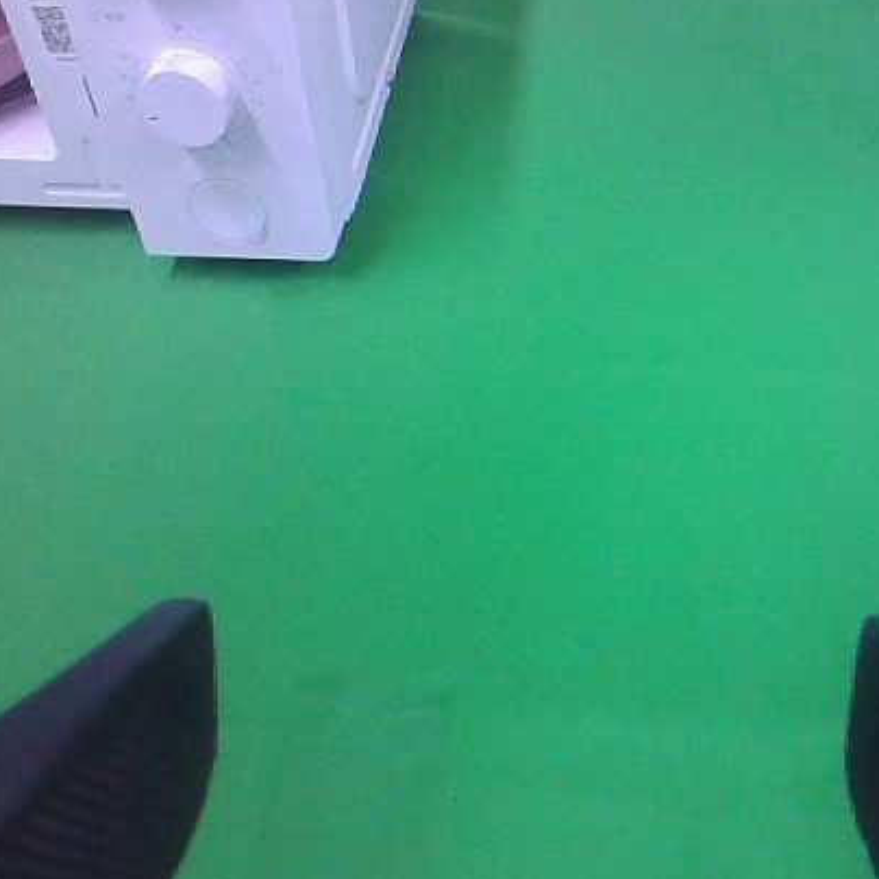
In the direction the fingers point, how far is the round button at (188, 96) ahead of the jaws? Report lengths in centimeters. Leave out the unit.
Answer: 35.7
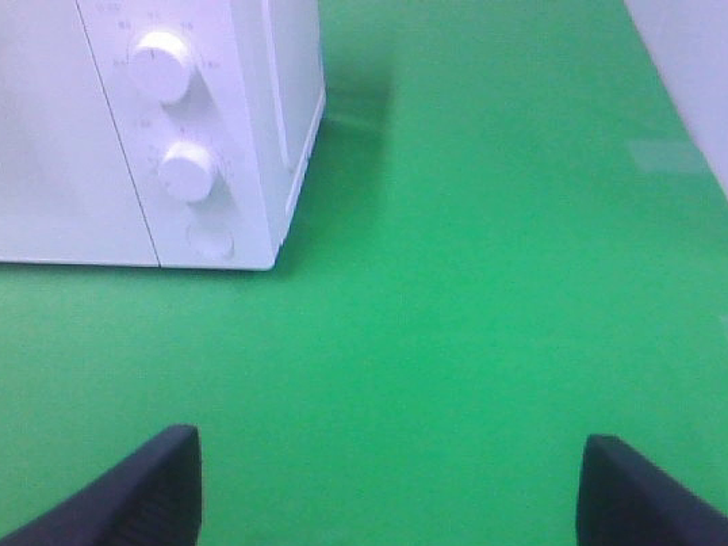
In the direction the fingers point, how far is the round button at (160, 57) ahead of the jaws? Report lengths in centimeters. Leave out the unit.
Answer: 33.2
